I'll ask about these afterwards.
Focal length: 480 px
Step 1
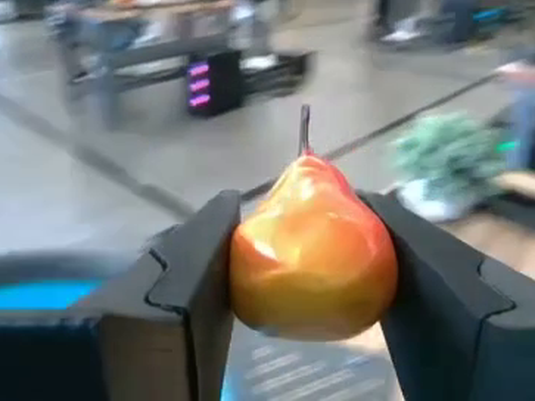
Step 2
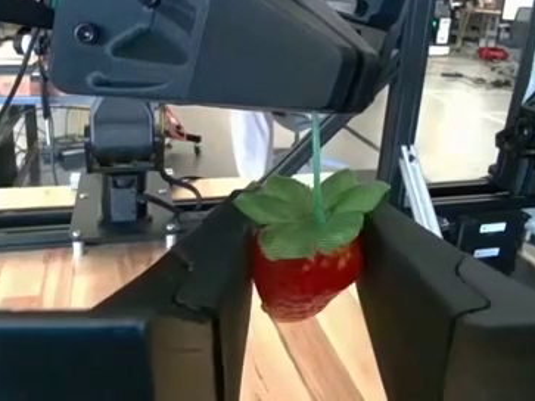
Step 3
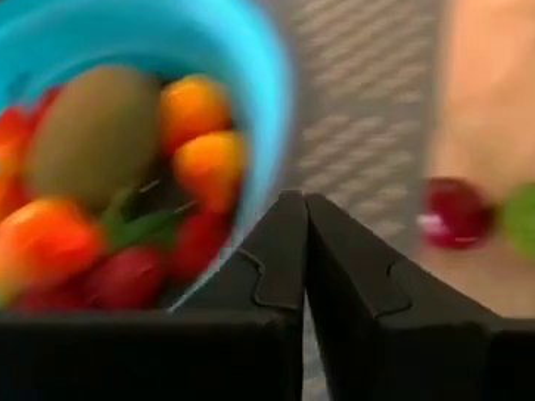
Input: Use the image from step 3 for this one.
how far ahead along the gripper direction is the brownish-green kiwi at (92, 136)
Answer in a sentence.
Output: Along the tool axis, the brownish-green kiwi at (92, 136) sits beyond the tool tip by 8.5 cm.
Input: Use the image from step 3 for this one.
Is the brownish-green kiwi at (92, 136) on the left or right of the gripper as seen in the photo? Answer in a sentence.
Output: With the gripper as reference, the brownish-green kiwi at (92, 136) sits to the left.
